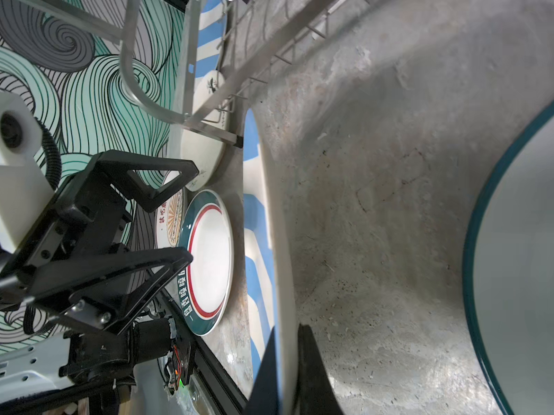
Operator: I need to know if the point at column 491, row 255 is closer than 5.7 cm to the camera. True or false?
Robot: false
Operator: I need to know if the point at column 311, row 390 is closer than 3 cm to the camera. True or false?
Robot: false
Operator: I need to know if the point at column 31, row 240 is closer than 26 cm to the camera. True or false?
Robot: true
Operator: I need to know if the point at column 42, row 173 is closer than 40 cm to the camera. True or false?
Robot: true
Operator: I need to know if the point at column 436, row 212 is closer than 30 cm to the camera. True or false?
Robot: true
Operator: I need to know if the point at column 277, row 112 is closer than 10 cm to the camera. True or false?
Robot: false
